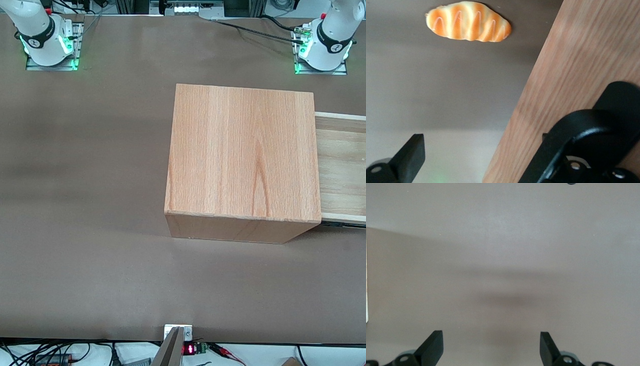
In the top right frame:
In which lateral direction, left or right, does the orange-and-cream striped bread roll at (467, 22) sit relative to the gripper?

left

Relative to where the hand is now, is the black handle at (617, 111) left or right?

right

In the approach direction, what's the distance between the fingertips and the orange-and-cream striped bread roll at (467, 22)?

~0.148 m

